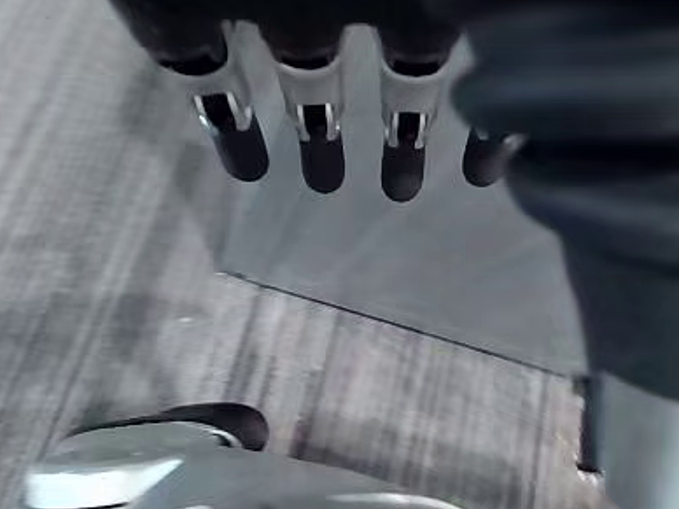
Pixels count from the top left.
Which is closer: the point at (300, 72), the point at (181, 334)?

point at (300, 72)

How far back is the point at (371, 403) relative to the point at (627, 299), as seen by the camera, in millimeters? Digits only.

541

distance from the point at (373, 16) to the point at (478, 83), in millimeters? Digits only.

27

